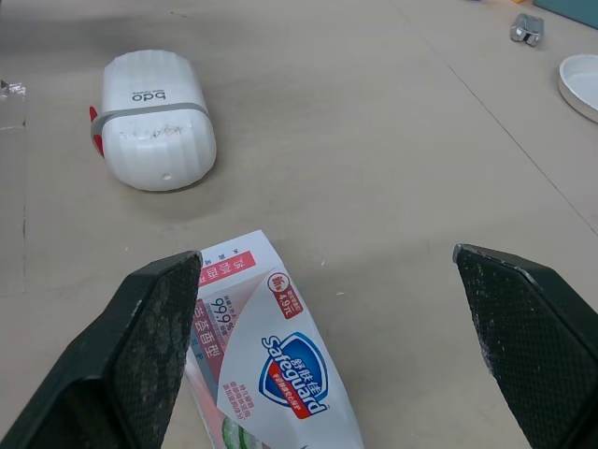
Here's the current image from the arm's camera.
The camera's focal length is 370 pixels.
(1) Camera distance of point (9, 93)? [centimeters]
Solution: 26.9 cm.
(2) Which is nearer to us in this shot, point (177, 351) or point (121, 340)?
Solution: Point (121, 340).
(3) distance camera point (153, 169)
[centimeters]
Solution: 21.1 cm.
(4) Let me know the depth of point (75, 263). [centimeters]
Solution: 19.8 cm.
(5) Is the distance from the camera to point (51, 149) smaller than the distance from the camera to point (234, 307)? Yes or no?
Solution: No.
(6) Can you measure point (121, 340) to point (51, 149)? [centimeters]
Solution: 24.0 cm.
